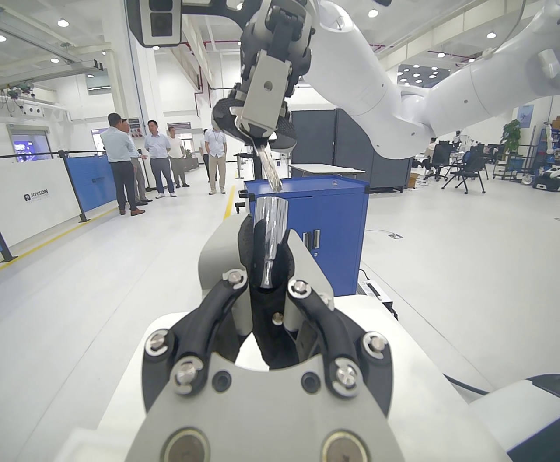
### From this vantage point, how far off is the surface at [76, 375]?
From the viewpoint of this photo, the surface at [76, 375] is 0.98 metres away.

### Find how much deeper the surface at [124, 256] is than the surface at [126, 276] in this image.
The camera's distance to the surface at [124, 256] is greater than its distance to the surface at [126, 276] by 0.37 metres.

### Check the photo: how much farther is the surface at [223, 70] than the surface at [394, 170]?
The distance from the camera to the surface at [223, 70] minus the distance to the surface at [394, 170] comes out to 2.07 metres.

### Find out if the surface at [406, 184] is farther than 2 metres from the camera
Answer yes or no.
Yes

